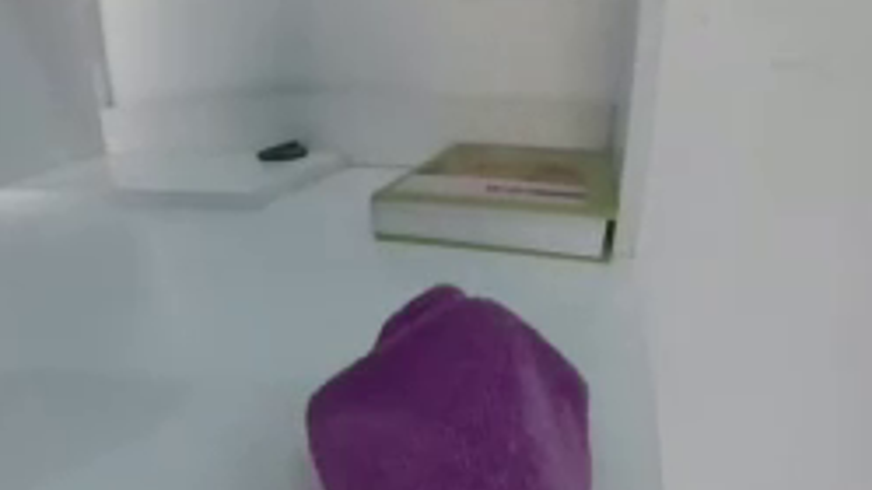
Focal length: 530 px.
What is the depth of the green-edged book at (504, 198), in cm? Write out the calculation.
True size ~ 15.4 cm
Endpoints: (380, 189), (614, 207)
Size in the image = sqrt((614 - 380)**2 + (207 - 189)**2) = 235 px
Distance from the camera = focal length * true size / size in the image = 530 * 15.4 / 235 = 34.7 cm
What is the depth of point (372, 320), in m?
0.256
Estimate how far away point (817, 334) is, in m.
0.556
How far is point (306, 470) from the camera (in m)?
0.165
